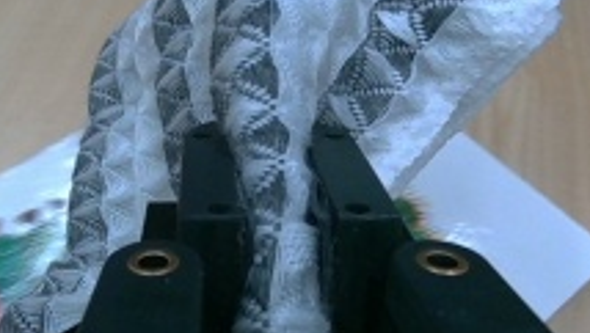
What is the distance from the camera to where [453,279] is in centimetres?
7.4

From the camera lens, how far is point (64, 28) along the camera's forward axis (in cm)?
22.8

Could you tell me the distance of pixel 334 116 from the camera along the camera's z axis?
114 millimetres

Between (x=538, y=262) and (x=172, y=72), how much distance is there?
126 mm

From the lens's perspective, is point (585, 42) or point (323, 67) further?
point (585, 42)

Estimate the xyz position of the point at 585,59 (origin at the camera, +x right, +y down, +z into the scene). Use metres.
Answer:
(0.111, -0.041, 0.246)

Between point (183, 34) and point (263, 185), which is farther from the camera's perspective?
point (183, 34)

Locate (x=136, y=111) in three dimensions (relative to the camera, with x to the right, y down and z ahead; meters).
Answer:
(-0.036, -0.012, 0.131)

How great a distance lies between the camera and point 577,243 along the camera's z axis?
7.63 inches

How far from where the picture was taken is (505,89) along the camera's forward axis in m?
0.232

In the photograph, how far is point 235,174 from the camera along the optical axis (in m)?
0.094

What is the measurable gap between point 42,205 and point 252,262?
116 mm

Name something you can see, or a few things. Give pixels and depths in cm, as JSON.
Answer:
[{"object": "box", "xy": [525, 229], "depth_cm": 19.5}, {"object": "cloth", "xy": [329, 9], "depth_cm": 11.3}]

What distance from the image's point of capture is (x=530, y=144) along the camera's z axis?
21.7cm

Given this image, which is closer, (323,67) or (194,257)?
(194,257)

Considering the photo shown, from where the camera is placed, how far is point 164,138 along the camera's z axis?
0.122m

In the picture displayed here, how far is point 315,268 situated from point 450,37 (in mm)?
51
